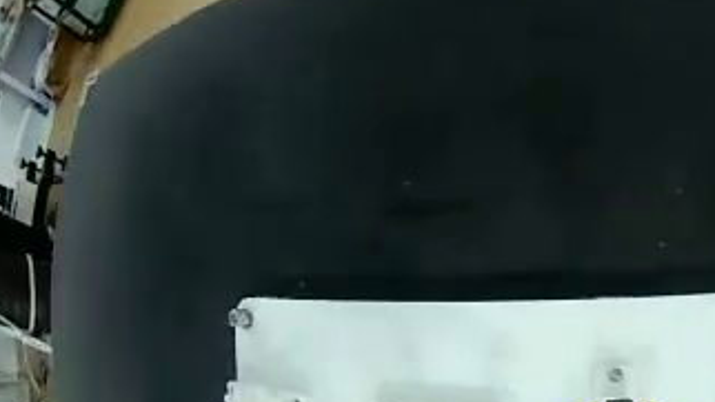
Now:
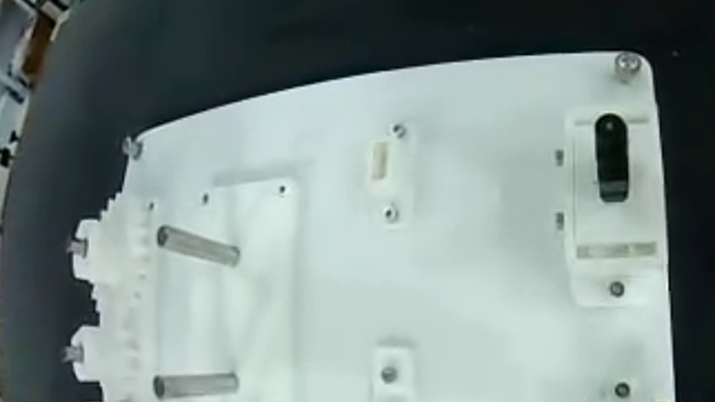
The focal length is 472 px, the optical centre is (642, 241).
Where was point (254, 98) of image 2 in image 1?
[419, 303]
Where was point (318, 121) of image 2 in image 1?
[512, 347]
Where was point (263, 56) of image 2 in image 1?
[402, 241]
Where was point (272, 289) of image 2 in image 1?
out of view
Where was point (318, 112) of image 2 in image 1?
[510, 336]
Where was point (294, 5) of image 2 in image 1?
[425, 175]
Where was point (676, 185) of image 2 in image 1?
out of view
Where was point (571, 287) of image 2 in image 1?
out of view
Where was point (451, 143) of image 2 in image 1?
[672, 384]
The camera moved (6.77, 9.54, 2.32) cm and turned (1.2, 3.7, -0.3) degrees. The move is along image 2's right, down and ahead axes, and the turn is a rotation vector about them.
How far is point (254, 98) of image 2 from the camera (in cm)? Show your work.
Match in image 1: (419, 303)
Lens distortion: too large to triangulate
Estimated depth ≈ 15.4 cm
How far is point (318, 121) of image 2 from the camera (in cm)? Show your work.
Match in image 1: (512, 347)
Lens distortion: too large to triangulate
Estimated depth ≈ 15.4 cm
